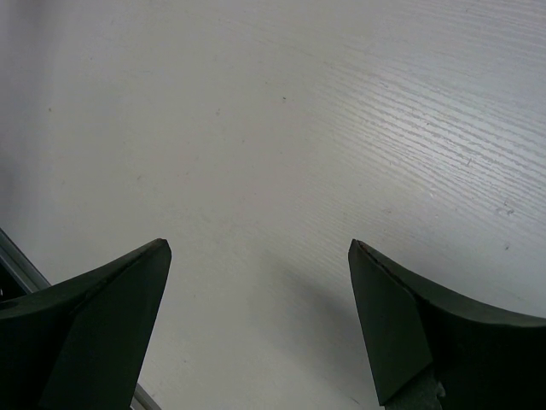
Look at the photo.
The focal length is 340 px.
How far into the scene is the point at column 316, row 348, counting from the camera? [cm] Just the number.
27
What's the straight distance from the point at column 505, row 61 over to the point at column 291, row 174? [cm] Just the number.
16
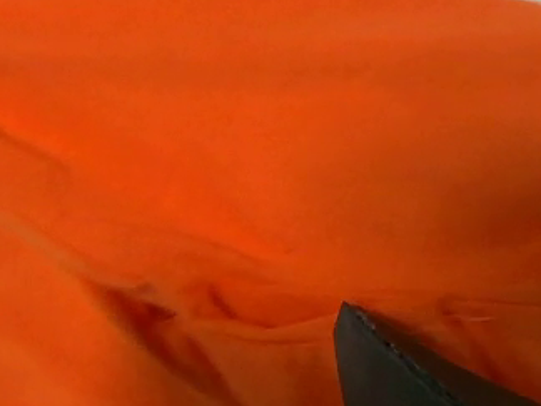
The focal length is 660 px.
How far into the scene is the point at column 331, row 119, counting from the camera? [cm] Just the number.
17
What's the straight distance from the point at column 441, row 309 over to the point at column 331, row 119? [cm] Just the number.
5
